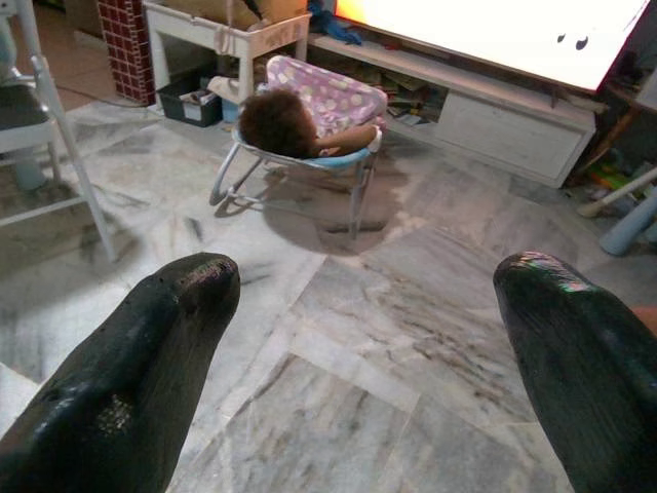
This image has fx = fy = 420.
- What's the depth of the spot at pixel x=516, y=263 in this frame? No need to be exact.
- Roughly 9 cm
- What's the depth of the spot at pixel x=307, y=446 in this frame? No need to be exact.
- Roughly 82 cm
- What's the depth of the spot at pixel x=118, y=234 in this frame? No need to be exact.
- Roughly 118 cm
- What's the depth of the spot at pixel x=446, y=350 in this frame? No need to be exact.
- Roughly 102 cm
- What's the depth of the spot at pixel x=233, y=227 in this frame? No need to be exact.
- Roughly 126 cm
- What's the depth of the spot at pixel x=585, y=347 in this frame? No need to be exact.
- Roughly 7 cm
